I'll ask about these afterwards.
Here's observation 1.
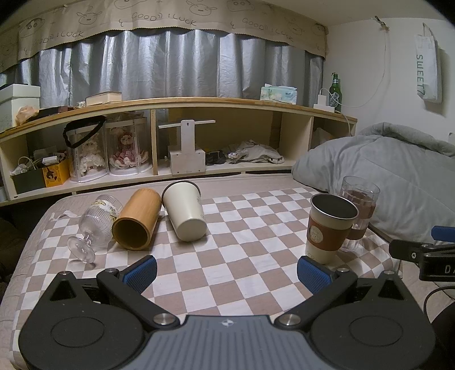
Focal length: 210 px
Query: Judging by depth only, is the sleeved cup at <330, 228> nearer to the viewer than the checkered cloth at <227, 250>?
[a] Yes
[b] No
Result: a
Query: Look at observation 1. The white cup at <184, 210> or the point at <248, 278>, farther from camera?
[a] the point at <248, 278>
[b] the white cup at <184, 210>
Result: b
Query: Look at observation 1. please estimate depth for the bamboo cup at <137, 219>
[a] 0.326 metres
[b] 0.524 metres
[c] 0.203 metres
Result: a
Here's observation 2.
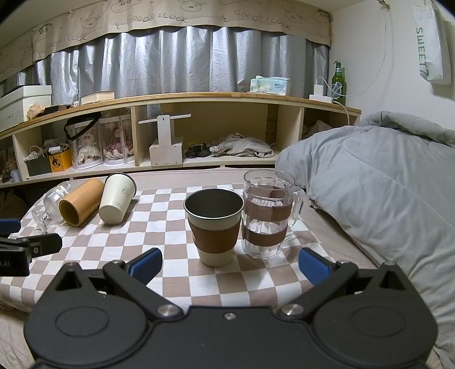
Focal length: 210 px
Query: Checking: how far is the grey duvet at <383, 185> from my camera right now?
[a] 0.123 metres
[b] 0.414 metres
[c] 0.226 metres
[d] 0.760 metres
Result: b
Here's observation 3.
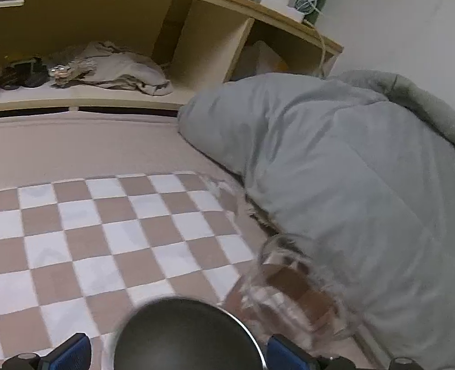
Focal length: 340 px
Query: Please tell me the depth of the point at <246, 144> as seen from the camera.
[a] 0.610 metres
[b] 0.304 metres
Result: a
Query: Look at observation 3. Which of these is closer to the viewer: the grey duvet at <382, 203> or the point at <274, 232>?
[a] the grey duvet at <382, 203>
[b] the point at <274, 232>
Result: a
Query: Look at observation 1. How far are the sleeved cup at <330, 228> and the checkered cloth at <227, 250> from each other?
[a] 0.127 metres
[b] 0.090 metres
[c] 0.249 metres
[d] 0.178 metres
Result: d
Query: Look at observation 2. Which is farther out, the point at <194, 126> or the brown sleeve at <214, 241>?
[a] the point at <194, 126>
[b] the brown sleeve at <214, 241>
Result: a
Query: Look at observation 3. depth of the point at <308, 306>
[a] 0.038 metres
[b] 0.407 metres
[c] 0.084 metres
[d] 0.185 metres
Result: d
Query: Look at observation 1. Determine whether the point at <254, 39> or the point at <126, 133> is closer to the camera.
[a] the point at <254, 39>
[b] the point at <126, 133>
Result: b
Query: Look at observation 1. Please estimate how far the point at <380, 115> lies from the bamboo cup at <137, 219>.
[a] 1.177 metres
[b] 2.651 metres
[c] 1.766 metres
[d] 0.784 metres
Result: a
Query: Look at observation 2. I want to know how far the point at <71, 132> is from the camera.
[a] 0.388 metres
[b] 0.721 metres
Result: b
